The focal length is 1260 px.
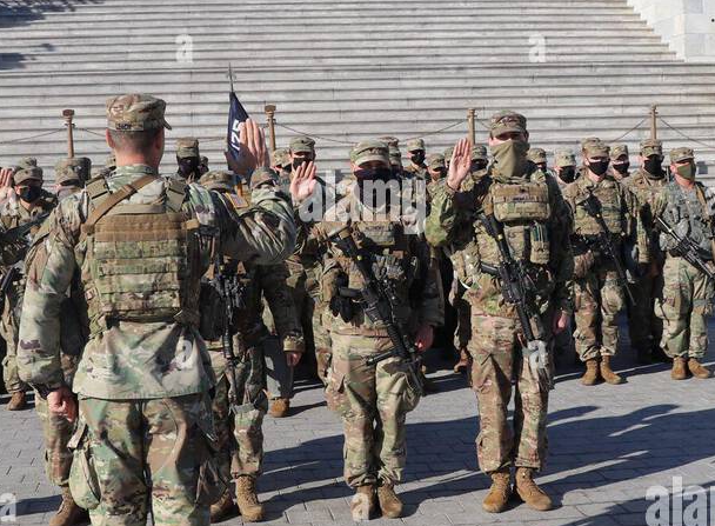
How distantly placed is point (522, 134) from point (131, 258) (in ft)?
10.6

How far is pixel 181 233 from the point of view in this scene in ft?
14.4

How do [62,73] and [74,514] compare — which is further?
[62,73]

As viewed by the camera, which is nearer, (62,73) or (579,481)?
(579,481)

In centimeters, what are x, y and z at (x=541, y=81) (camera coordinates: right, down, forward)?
(276, -271, 1885)

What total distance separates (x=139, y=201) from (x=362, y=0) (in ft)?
61.5

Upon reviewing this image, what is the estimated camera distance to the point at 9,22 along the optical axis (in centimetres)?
2146

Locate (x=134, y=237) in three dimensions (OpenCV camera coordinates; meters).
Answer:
(-0.77, -0.09, 4.37)

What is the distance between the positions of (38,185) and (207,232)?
18.5 ft

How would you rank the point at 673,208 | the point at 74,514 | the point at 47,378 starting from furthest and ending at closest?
the point at 673,208 → the point at 74,514 → the point at 47,378

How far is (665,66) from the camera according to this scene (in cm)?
1986

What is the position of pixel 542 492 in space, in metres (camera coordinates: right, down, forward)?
(1.01, 1.25, 6.85)

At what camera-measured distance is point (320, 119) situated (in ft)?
57.2

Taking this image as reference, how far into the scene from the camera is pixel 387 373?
21.8ft

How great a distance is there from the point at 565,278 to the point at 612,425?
1990mm

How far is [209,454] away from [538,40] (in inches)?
697

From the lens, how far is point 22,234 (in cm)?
942

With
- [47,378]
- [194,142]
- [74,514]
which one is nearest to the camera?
[47,378]

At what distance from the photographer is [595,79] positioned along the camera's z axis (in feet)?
63.3

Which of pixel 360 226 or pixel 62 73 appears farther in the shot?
pixel 62 73

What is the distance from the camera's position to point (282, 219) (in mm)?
4774

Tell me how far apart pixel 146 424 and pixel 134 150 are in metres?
0.96

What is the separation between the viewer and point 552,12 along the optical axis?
22.6 metres
